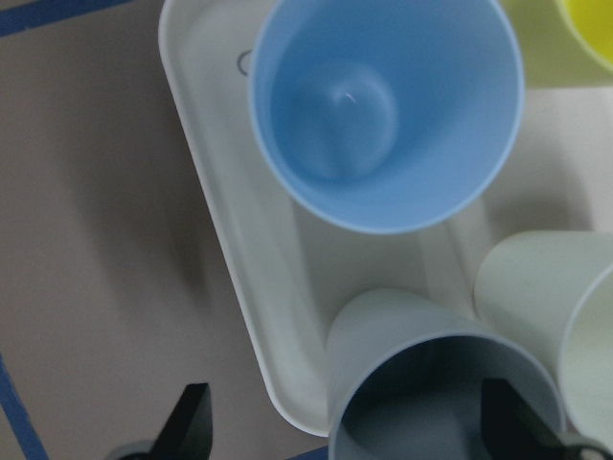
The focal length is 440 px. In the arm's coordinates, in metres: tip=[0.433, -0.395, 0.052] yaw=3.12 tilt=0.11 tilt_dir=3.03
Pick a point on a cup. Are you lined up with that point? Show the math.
Cup: pixel (409, 363)
Going straight down, the gripper lands at: (333, 363)
Error right in the image ≈ 0.041 m
Error up in the image ≈ -0.014 m
Image right, in the arm's axes = (cos(yaw), sin(yaw)) = (cos(3.12), sin(3.12)) = (-1.000, 0.022)
Image up, in the arm's axes = (-sin(yaw), cos(yaw)) = (-0.022, -1.000)
Move = error right * image right + error up * image up = 0.041 * (-1.000, 0.022) + (-0.014) * (-0.022, -1.000) = (-0.041, 0.015) m
New position = tip + move = (0.433, -0.395) + (-0.041, 0.015) = (0.392, -0.380) m
Length of the move = sqrt((-0.041)^2 + 0.015^2) = 0.044 m
Lined up (within 0.02 m)? 0.044 >= 0.02, so no
